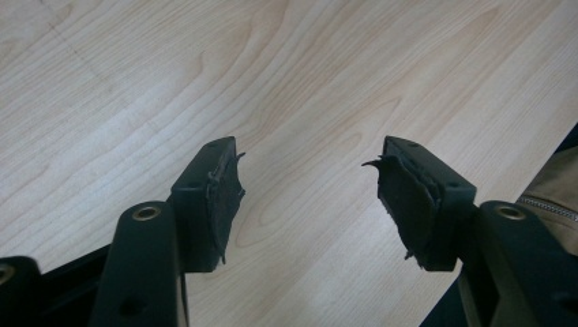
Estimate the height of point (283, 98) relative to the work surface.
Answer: 0.000 metres.
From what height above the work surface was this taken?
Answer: 0.216 metres.
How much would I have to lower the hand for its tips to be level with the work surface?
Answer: 0.108 metres.
